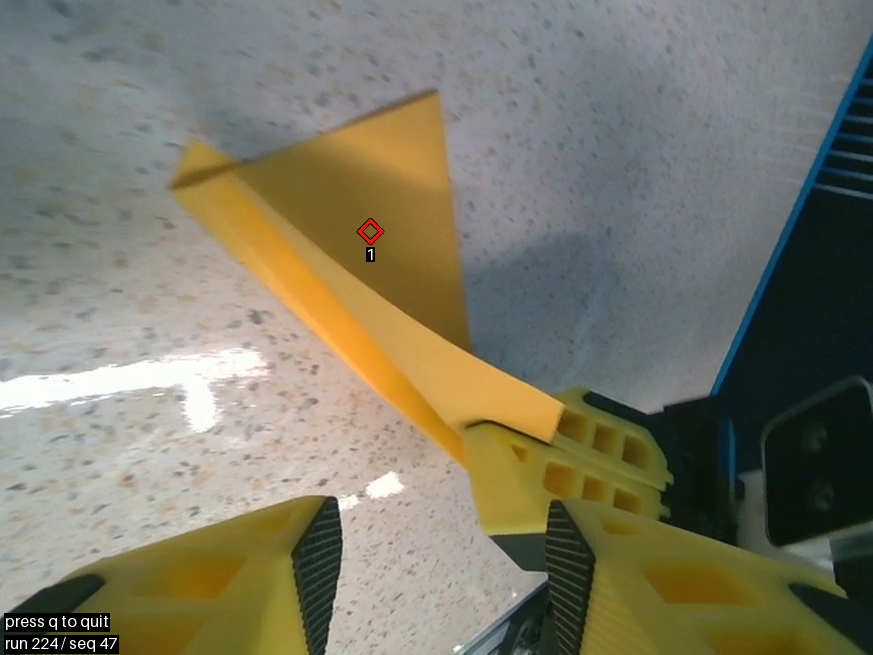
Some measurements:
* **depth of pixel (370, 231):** 15.7cm
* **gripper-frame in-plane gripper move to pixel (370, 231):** Left by 2.2cm / up by 2.6cm
